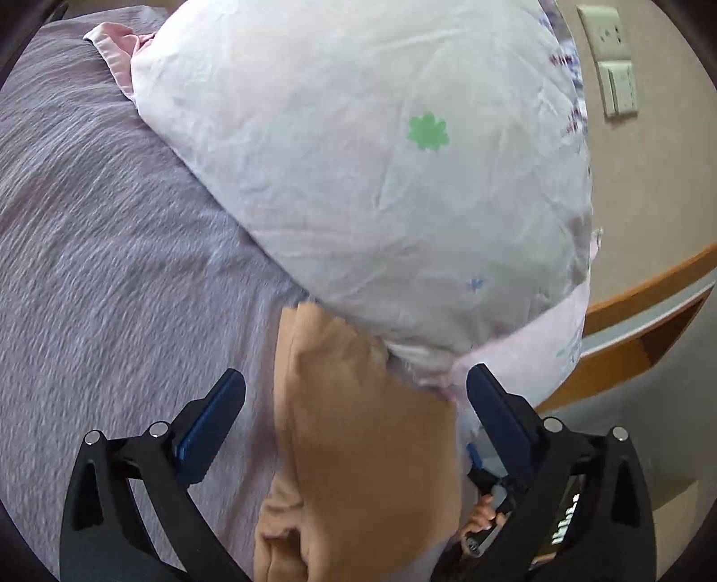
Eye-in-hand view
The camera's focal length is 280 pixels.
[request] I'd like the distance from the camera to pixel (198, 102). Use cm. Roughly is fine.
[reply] 11 cm
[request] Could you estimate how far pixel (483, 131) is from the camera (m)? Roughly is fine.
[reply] 0.14 m
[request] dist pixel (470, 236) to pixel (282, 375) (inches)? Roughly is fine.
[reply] 7 in
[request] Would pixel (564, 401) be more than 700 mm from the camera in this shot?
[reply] yep
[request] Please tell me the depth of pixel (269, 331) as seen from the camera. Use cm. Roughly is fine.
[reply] 18 cm
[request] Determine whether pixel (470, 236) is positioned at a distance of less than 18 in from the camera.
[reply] yep
